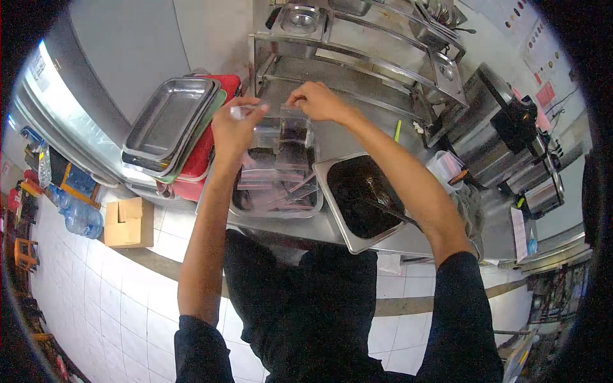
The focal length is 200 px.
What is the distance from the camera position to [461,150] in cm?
49.0

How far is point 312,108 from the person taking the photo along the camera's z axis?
313 mm

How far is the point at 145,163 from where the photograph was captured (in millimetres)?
370

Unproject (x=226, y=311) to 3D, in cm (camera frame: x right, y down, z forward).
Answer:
(-45.5, 71.5, 102.3)

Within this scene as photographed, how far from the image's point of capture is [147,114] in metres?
0.377

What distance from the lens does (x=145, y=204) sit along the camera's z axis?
1.063 meters

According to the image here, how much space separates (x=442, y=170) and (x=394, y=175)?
32.6 cm

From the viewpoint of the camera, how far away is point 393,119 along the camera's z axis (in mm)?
594

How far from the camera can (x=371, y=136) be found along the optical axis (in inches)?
10.91

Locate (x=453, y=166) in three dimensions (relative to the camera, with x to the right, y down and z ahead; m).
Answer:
(0.449, -0.092, 0.435)

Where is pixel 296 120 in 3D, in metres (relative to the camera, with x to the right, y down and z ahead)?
(-0.005, -0.177, 0.421)

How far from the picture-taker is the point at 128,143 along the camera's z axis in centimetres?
35.2

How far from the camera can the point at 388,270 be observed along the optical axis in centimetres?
95.8
